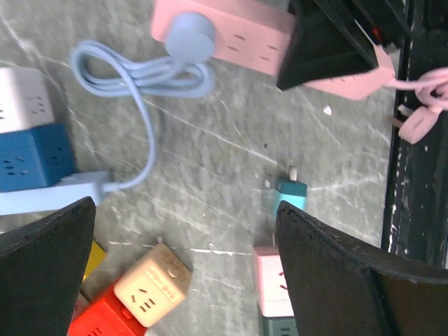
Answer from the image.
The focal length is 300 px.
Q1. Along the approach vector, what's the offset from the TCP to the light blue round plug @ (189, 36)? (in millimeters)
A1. Around 126 mm

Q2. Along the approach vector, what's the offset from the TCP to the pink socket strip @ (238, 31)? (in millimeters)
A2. Around 138 mm

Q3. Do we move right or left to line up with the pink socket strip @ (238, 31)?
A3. Right

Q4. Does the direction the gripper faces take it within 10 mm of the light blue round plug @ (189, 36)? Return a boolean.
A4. False

